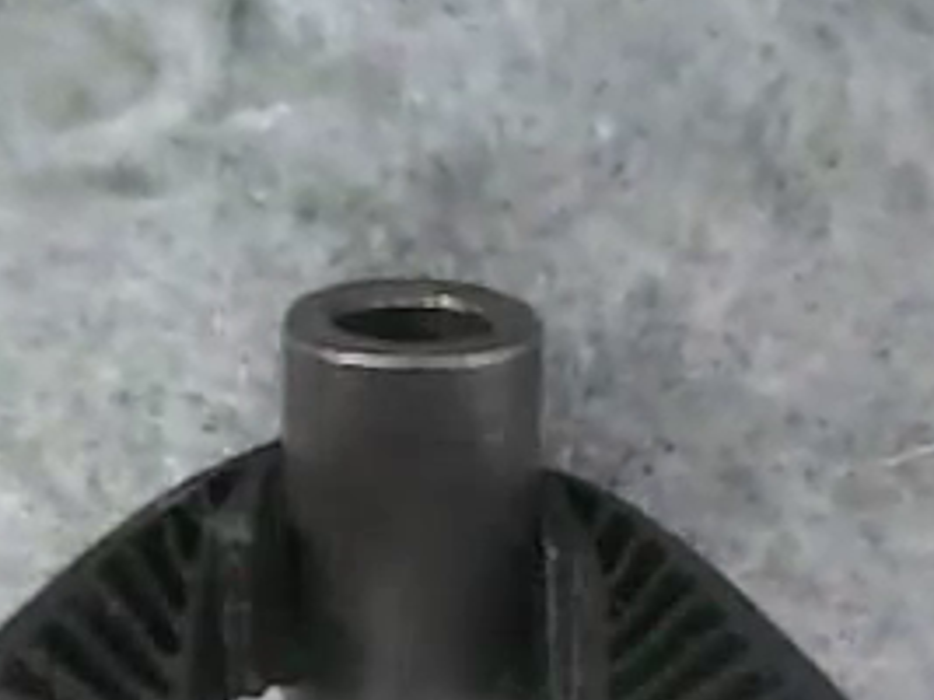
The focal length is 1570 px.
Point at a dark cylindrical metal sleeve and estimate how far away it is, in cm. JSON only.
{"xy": [411, 376], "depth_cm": 10.9}
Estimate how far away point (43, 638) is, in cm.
10.0
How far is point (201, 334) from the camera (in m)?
0.128
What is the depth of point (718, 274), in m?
0.128
